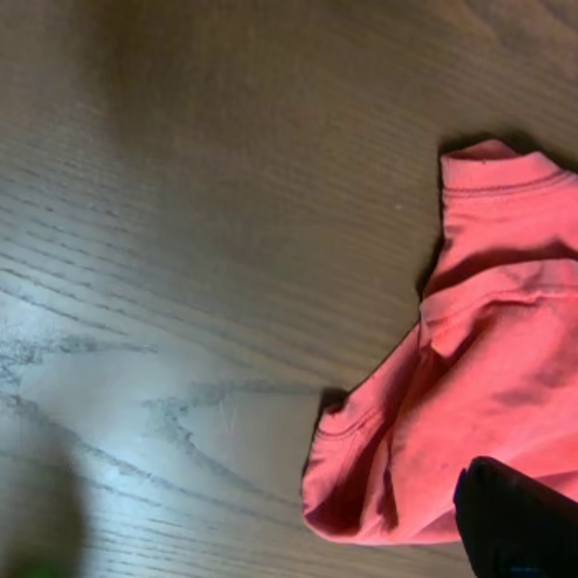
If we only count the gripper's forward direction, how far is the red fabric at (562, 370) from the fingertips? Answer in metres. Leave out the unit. 0.135
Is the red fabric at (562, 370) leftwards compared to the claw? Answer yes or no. no
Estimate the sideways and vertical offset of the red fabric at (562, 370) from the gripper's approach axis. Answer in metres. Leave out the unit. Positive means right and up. 0.160, -0.066
